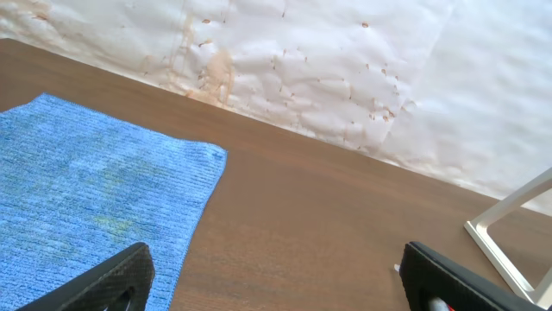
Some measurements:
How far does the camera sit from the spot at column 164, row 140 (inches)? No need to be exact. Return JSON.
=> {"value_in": 17}
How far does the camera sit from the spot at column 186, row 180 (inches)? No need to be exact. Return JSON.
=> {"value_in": 15}
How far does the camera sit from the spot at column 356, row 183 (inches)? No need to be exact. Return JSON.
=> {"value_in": 20}
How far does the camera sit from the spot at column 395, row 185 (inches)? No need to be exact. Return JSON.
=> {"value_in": 22}
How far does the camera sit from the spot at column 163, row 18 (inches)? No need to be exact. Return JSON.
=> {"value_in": 21}
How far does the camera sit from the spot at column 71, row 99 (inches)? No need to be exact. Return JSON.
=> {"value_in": 18}
